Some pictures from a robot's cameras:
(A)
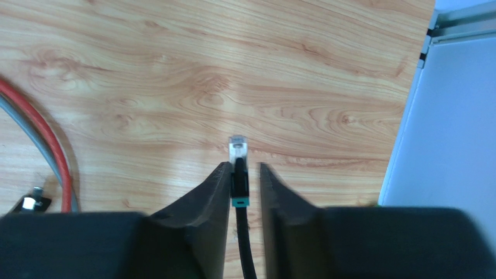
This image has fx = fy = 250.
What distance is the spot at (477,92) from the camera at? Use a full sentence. The spot at (477,92) appears at a camera distance of 0.292 m.
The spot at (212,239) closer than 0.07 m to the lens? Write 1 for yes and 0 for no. 0
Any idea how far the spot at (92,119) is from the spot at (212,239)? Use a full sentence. The estimated distance from the spot at (212,239) to the spot at (92,119) is 0.173 m.
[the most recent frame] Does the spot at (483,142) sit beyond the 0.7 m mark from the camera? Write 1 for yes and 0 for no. 0
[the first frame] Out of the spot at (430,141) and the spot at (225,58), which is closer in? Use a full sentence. Of the spot at (430,141) and the spot at (225,58), nearest the camera position is the spot at (225,58).
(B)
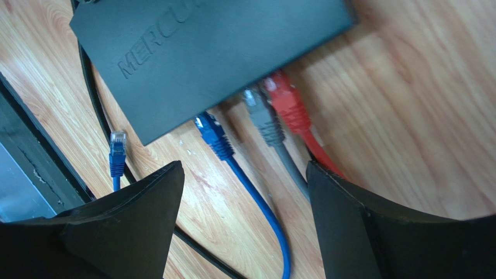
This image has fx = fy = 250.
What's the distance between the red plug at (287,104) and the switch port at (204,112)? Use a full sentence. As the crow flies, the red plug at (287,104) to the switch port at (204,112) is 0.056 m.
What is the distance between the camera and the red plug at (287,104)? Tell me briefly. The red plug at (287,104) sits 0.123 m from the camera.
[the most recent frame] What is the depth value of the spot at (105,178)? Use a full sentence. The picture puts the spot at (105,178) at a depth of 0.295 m.
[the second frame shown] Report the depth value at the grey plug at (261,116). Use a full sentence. The grey plug at (261,116) has a depth from the camera of 0.137 m.
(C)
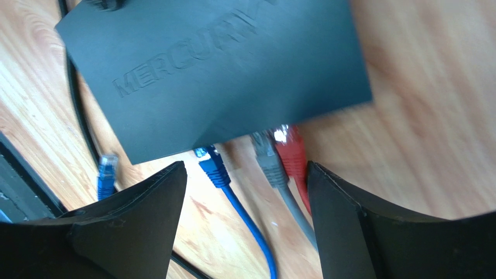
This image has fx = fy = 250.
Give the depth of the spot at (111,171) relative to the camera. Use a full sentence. In this image, the depth of the spot at (111,171) is roughly 0.218 m.
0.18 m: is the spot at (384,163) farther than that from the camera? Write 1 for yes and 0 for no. 0
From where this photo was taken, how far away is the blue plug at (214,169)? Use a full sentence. The blue plug at (214,169) is at a depth of 0.161 m.
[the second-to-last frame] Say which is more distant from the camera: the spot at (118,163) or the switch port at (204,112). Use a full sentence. Depth comparison of the spot at (118,163) and the switch port at (204,112): the farther is the spot at (118,163).
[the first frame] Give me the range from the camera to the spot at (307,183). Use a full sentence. The spot at (307,183) has a depth from the camera of 0.288 m.
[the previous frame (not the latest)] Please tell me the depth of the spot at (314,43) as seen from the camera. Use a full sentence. The distance from the camera to the spot at (314,43) is 0.100 m.
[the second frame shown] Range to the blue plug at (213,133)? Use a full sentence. The z-distance from the camera to the blue plug at (213,133) is 0.158 m.
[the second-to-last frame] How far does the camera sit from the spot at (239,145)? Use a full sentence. The spot at (239,145) has a depth from the camera of 0.175 m.
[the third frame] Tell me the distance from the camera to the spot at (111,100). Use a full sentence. Looking through the camera, the spot at (111,100) is about 0.157 m away.
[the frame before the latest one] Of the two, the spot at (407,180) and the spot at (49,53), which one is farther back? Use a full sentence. Between the spot at (49,53) and the spot at (407,180), the one that lies farther from the camera is the spot at (49,53).
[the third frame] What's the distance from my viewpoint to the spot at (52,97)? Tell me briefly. The spot at (52,97) is at a depth of 0.223 m.
